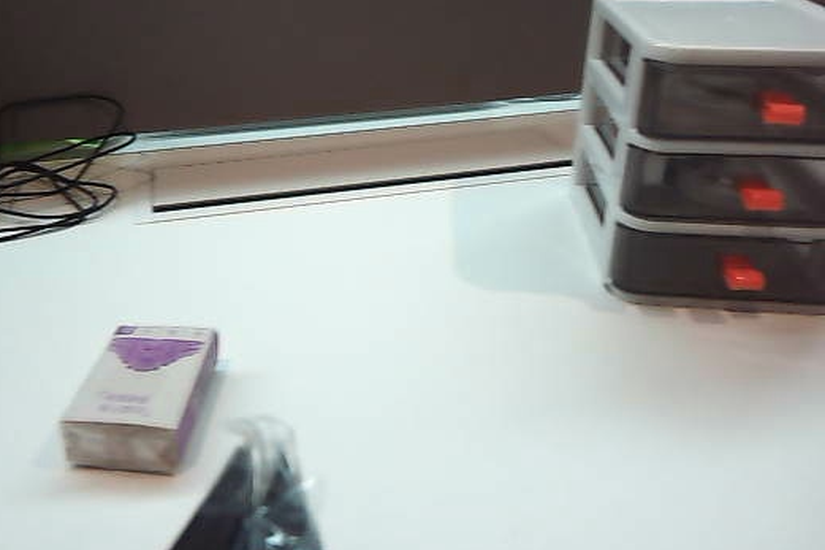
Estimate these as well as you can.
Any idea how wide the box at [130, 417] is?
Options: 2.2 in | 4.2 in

2.2 in

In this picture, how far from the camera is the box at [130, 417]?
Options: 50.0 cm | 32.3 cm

32.3 cm

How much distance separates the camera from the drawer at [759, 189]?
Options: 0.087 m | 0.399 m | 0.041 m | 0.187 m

0.399 m

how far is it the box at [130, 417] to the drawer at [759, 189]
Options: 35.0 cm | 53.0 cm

35.0 cm

